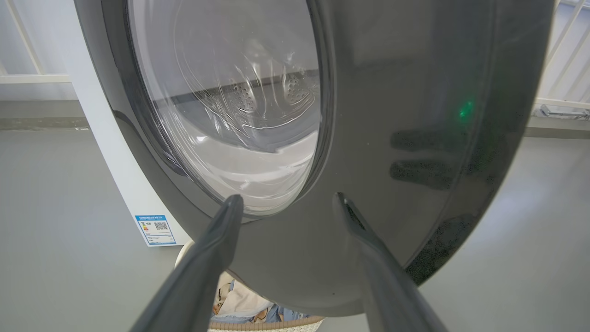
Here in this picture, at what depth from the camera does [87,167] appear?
842mm

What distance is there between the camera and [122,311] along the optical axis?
45.3 cm

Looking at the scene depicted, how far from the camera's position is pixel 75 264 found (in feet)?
1.716

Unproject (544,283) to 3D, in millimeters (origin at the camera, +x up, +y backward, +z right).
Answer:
(-315, -558, 654)

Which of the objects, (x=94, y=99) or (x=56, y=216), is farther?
(x=56, y=216)

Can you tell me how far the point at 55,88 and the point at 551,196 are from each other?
7.857 ft

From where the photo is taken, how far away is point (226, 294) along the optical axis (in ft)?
1.497

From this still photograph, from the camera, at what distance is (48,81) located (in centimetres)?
106.0

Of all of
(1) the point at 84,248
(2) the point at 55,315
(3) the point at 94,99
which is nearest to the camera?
(3) the point at 94,99

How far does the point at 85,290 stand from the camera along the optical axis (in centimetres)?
47.7

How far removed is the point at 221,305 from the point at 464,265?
0.617 m

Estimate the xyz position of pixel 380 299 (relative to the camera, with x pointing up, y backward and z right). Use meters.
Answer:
(-0.039, -0.065, 0.025)

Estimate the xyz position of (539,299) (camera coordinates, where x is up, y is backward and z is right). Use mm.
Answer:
(-335, -521, 599)

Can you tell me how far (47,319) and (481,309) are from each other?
0.928 m

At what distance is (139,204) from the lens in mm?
481

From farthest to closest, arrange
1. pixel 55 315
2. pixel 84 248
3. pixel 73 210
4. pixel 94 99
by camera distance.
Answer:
pixel 73 210 → pixel 84 248 → pixel 55 315 → pixel 94 99

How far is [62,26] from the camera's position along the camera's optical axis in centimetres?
29.6

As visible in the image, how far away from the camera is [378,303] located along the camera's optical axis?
65 mm

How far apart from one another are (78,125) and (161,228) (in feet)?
3.244

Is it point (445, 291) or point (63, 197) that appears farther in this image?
point (63, 197)

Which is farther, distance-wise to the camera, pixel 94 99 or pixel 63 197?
pixel 63 197

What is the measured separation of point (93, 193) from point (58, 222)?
0.420 ft

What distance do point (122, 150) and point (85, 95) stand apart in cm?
10.6
